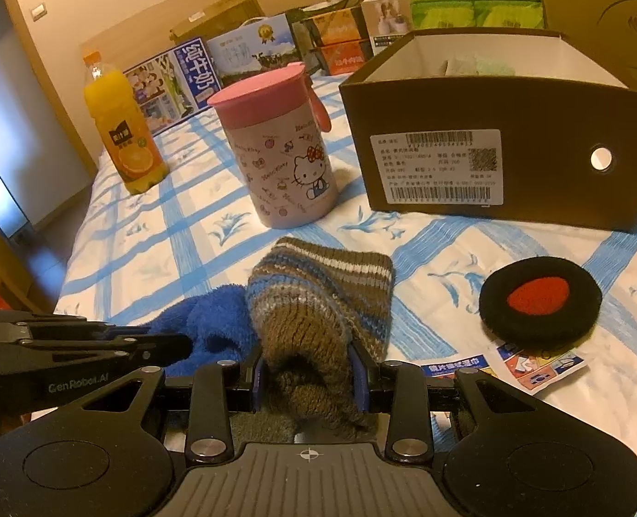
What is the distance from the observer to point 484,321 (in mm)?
182

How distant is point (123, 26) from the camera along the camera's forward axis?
1.186m

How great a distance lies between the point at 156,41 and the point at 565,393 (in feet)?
6.089

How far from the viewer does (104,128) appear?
469mm

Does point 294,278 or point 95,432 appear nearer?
point 95,432

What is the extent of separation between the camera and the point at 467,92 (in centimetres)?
19.7

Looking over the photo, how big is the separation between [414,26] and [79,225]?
98.93 inches

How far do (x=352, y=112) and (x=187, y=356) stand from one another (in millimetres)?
207

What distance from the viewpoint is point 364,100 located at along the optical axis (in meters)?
0.235

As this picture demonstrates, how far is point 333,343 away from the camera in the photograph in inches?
4.79

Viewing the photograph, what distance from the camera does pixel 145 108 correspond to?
0.820 meters

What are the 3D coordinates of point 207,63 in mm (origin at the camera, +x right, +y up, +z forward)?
(-322, 576, 856)

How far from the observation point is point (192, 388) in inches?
3.28

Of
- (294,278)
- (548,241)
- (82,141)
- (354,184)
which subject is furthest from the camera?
(82,141)

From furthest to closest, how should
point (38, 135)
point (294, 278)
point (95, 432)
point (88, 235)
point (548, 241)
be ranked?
point (38, 135) > point (88, 235) > point (548, 241) > point (294, 278) > point (95, 432)

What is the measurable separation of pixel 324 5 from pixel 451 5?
110.2 cm

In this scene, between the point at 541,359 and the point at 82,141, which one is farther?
the point at 82,141

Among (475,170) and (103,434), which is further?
(475,170)

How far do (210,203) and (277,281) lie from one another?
301 millimetres

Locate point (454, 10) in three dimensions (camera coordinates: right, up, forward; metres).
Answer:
(0.254, 0.458, 0.475)

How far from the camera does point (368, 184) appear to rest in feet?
0.950

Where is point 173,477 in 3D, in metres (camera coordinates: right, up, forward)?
(-0.024, -0.037, 0.046)

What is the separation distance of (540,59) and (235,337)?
0.555 m
